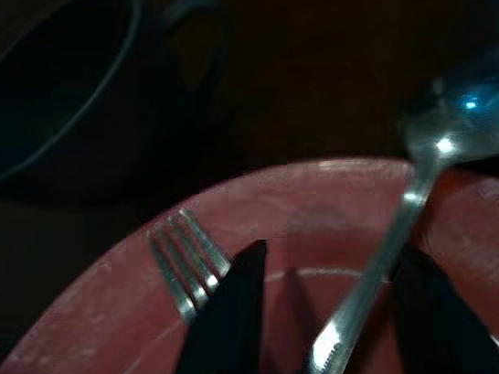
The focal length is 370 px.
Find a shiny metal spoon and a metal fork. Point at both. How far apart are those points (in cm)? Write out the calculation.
Shiny metal spoon: pixel (481, 112), depth ≈ 11.0 cm
Metal fork: pixel (192, 263), depth ≈ 11.8 cm
Difference across the image ≈ 9.9 cm
Depth difference = 11.8 - 11.0 = 0.8 cm
Straight-line distance = √(difference across the image² + depth difference²) = √(9.9² + 0.8²) = 9.9 cm
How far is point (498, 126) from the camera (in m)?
0.11
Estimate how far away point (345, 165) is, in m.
0.12
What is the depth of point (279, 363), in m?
0.11
